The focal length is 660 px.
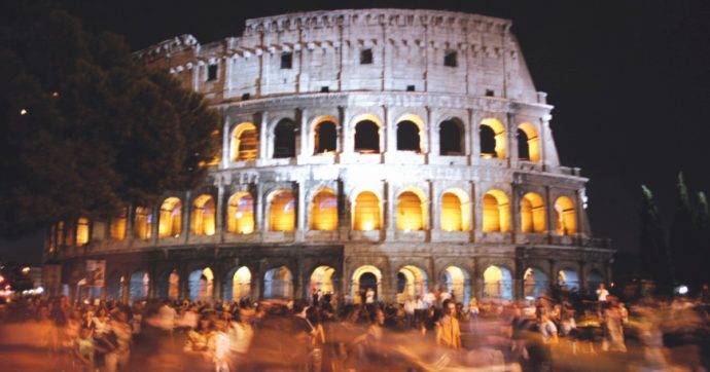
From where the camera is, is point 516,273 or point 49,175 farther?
point 516,273

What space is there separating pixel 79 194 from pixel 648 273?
28219mm

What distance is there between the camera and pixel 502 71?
100 feet

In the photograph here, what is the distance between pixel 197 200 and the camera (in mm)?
30484

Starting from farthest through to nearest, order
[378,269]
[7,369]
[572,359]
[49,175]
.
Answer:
1. [378,269]
2. [49,175]
3. [572,359]
4. [7,369]

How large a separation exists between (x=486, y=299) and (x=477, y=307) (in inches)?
265

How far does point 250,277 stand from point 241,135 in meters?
7.15

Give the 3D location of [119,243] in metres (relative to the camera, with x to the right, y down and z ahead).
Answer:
(-11.43, 2.78, 31.86)

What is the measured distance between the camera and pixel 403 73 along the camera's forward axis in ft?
96.5

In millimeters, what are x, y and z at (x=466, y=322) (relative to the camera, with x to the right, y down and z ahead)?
(2451, 2993, 14383)

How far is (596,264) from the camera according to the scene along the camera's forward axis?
30.2m

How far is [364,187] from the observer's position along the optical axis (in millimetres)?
28281

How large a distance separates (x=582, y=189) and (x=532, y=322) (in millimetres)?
22184

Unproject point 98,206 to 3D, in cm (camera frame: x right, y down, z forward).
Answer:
(-744, 58, 1898)

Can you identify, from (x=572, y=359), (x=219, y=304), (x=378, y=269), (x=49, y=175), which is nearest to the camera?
(x=572, y=359)

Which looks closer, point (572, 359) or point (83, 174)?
point (572, 359)

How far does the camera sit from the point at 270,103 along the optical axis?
1169 inches

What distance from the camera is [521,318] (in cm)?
1025

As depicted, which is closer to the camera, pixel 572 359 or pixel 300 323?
pixel 300 323

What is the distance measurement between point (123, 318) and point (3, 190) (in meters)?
9.70

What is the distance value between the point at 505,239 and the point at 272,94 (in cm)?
1238

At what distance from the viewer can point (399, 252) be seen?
27328 mm

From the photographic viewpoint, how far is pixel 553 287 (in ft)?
77.2
